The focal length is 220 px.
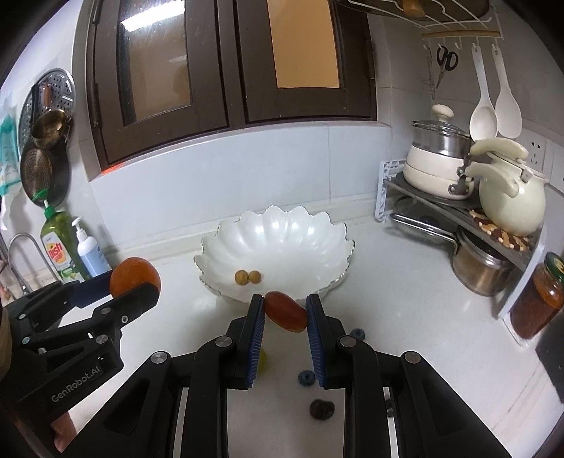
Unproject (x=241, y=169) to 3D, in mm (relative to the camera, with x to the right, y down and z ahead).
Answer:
(-96, -158, 451)

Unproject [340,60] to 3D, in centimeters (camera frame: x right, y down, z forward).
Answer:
(14.5, -47.8, 40.9)

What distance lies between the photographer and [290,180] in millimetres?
492

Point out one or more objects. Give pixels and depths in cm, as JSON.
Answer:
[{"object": "small oblong red-brown fruit", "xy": [286, 312], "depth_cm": 11.4}, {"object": "scalloped white bowl", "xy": [310, 226], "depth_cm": 47.1}]

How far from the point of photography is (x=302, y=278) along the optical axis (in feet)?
1.287

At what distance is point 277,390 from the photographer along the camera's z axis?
0.231 m

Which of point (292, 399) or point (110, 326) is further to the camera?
point (292, 399)

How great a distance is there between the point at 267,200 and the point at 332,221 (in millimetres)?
180

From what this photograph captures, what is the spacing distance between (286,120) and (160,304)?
19.63 inches

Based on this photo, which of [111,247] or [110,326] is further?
[111,247]

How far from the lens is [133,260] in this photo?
139 mm

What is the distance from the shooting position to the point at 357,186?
1.769 feet

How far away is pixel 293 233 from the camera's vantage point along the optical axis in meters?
0.485

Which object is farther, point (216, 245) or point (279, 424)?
point (216, 245)

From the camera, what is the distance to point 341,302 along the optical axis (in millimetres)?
346

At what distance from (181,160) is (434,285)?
0.574 meters

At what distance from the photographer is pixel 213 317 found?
0.340m

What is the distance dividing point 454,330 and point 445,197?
0.827 feet
